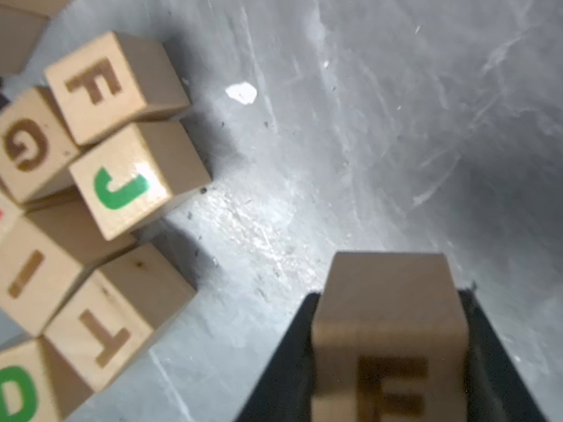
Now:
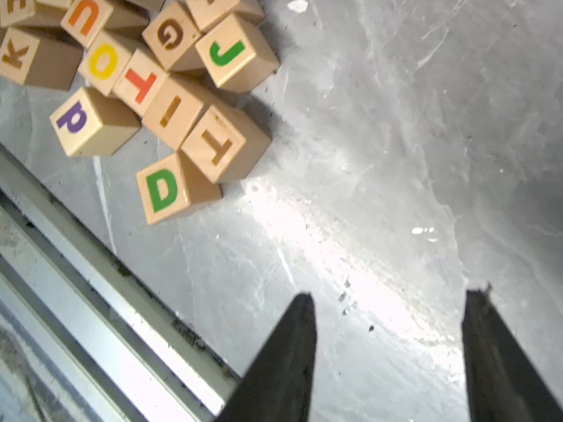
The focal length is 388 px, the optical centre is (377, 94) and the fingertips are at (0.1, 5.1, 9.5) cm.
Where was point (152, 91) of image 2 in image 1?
out of view
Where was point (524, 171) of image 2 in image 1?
[547, 362]
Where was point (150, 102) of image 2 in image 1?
out of view
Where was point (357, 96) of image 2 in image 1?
[325, 237]
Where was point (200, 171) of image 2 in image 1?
[77, 373]
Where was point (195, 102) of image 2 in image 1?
[69, 263]
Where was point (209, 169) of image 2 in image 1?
[92, 373]
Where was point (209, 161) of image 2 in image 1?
[91, 359]
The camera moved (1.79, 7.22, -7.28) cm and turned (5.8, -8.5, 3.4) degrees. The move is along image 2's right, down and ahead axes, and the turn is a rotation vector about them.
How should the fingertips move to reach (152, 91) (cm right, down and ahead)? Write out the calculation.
Same point in image 1: out of view, so can't triangulate
Depth by eye ≈ 22.6 cm
Right of the camera = (x − centre x) × depth / focal length = (152 − 377) × 22.6 / 388 = -13.1 cm
Down from the camera = (y − centre y) × depth / focal length = (91 − 94) × 22.6 / 388 = -0.2 cm
Offset = (right, down, depth) − fingertips = (-13.1, -0.2, 22.6) − (0.1, 5.1, 9.5) = (-13.2, -5.3, 13.1) cm
If I closed now, would that point be between the fingertips? no
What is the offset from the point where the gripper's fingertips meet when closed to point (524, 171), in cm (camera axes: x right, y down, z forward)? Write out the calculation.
Same point in image 1: (547, 362)
Lens distortion: small
With the camera's turn undone = (547, 362) rotated by (-5.8, 8.5, -3.4) degrees = (660, 439)
Disparity in y = 439 − 171 = 268 px
Pixels from centre = 439 − 94 = 345 px
Depth = (focal length × move down − pixels from centre × move ahead) / disparity = (388 × 7.22 − 345 × (-7.28)) / 268 = (2801.36 − (-2511.6)) / 268 = 5312.96 / 268 = 19.8 cm
Right of the camera ≈ 7.5 cm
Down from the camera ≈ 3.7 cm
Offset = (right, down, depth) − fingertips = (7.5, 3.7, 19.8) − (0.1, 5.1, 9.5) = (7.4, -1.4, 10.3) cm
If I closed now, would that point be between the fingertips? no
